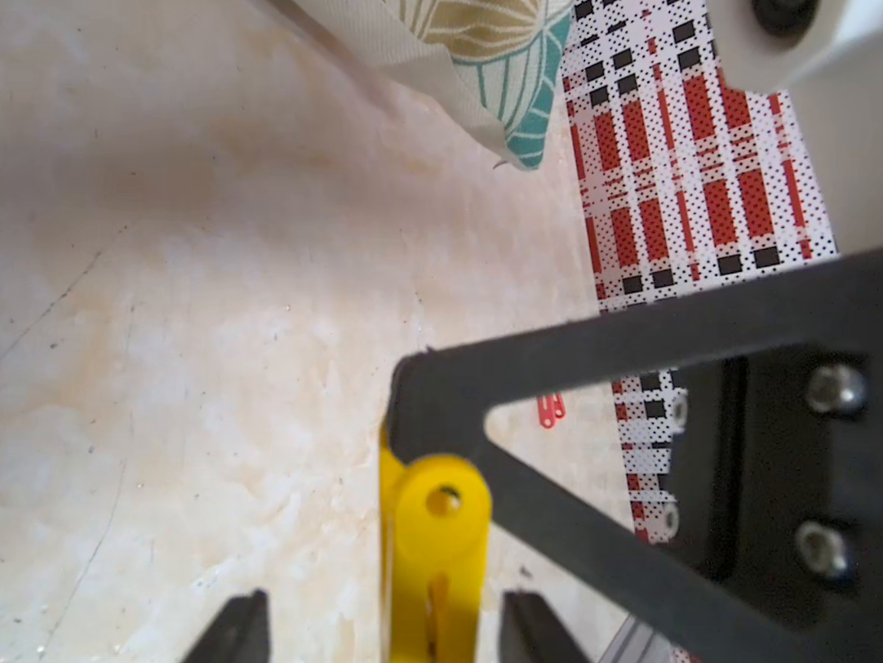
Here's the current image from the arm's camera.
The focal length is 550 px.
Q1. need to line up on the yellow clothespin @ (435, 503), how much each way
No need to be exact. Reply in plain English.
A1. Relative to where the gripper currently aims, the yellow clothespin lies 1 cm to the right and 3 cm up.

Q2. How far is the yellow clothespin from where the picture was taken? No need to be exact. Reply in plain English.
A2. The camera sees the yellow clothespin at a depth of 8 cm.

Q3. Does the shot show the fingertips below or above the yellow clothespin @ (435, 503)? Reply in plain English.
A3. The fingertips appear below the yellow clothespin @ (435, 503) in the shot.

